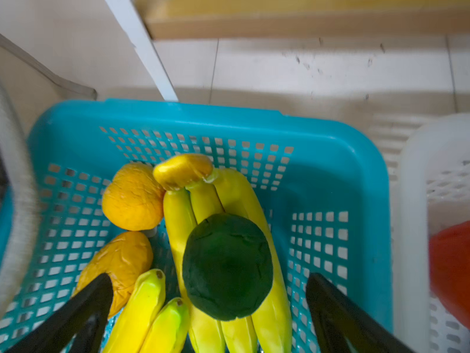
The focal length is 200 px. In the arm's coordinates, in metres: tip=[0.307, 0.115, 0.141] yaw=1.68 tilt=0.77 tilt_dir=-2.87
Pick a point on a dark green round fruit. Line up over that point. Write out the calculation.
Dark green round fruit: pixel (227, 267)
Spot straight below the gripper: (216, 271)
Gap right in the image ≈ 0.007 m
Gap up in the image ≈ 0.002 m
Image right, in the arm's axes = (cos(yaw), sin(yaw)) = (cos(1.68), sin(1.68)) = (-0.109, 0.994)
Image up, in the arm's axes = (-sin(yaw), cos(yaw)) = (-0.994, -0.109)
Move = gap right × image right + gap up × image up = 0.007 × (-0.109, 0.994) + 0.002 × (-0.994, -0.109) = (-0.003, 0.007) m
New position = tip + move = (0.307, 0.115) + (-0.003, 0.007) = (0.304, 0.122) m
Length of the move = √((-0.003)² + 0.007²) = 0.008 m
Already lined up (within 0.02 m)? 0.008 < 0.02, so yes
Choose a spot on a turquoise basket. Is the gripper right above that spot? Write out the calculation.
Turquoise basket: pixel (196, 115)
Spot straight below the gripper: (216, 271)
Gap right in the image ≈ -0.011 m
Gap up in the image ≈ 0.099 m
Image right, in the arm's axes = (cos(yaw), sin(yaw)) = (cos(1.68), sin(1.68)) = (-0.109, 0.994)
Image up, in the arm's axes = (-sin(yaw), cos(yaw)) = (-0.994, -0.109)
Move = gap right × image right + gap up × image up = -0.011 × (-0.109, 0.994) + 0.099 × (-0.994, -0.109) = (-0.097, -0.022) m
New position = tip + move = (0.307, 0.115) + (-0.097, -0.022) = (0.210, 0.093) m
Length of the move = √((-0.097)² + (-0.022)²) = 0.099 m
Lined up (within 0.02 m)? 0.099 ≥ 0.02, so no
